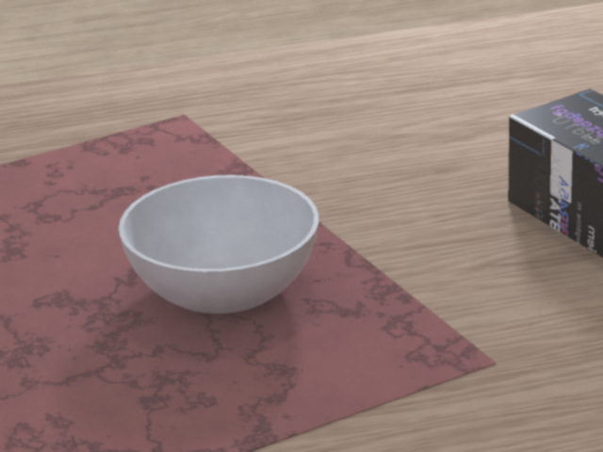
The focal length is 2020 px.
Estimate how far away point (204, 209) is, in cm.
137.0
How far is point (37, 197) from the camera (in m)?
1.464
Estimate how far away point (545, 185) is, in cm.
138.7
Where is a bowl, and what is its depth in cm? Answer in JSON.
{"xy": [220, 239], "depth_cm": 136.9}
